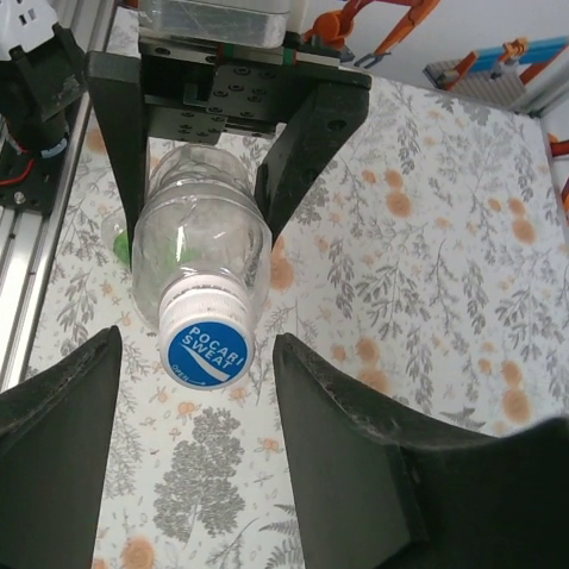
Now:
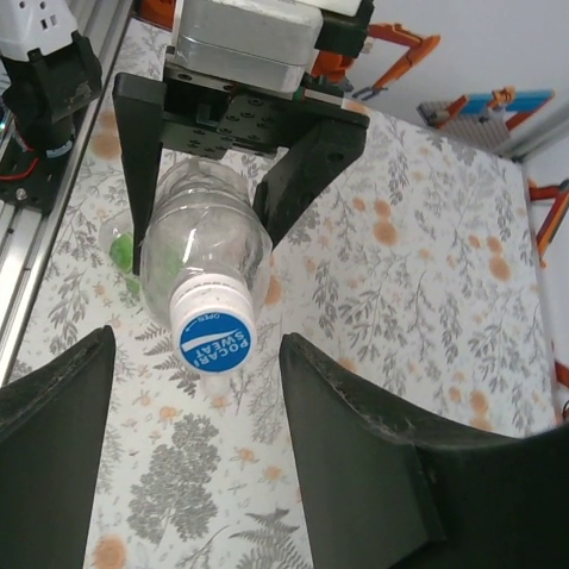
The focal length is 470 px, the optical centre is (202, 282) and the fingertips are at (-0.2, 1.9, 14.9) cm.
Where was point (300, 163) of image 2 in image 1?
[298, 136]
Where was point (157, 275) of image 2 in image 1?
[150, 277]
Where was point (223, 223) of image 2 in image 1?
[215, 215]
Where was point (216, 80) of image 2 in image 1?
[195, 50]
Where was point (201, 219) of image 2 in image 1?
[192, 213]
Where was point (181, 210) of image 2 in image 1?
[168, 204]
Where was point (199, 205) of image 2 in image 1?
[187, 198]
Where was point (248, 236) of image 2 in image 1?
[243, 228]
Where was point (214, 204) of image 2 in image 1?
[204, 195]
